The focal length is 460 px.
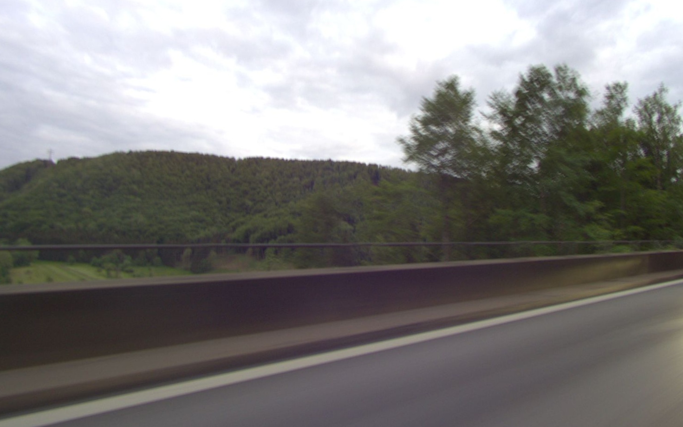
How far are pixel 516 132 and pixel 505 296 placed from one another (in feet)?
154

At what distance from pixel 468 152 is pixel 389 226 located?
39.5 ft

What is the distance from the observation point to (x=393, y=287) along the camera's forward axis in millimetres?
7455

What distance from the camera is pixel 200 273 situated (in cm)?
561

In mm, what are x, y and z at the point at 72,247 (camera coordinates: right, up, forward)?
(-2738, -332, 4726)

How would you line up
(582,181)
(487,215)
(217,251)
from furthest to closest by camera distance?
(487,215) → (582,181) → (217,251)

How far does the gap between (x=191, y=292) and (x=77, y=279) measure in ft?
3.81

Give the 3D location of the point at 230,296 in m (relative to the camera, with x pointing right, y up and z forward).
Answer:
(-1.36, -0.98, 5.62)

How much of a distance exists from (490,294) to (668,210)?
158 feet

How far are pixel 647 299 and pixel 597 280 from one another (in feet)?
8.76

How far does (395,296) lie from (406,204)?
47998 mm

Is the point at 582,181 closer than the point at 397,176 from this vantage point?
Yes

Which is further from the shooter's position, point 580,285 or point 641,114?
point 641,114

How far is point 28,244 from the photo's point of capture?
4.52 m

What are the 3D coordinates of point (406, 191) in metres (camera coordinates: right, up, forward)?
(7.39, 2.38, 51.84)

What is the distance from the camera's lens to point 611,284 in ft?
38.2

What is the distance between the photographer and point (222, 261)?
5.75 meters

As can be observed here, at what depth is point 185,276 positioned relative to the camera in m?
5.58

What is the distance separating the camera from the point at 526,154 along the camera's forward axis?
48954 mm

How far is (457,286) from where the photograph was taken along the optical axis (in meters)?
8.53

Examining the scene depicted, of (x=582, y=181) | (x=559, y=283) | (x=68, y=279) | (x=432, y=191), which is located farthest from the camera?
(x=432, y=191)

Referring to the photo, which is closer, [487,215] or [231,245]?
[231,245]

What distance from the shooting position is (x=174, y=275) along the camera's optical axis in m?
5.62
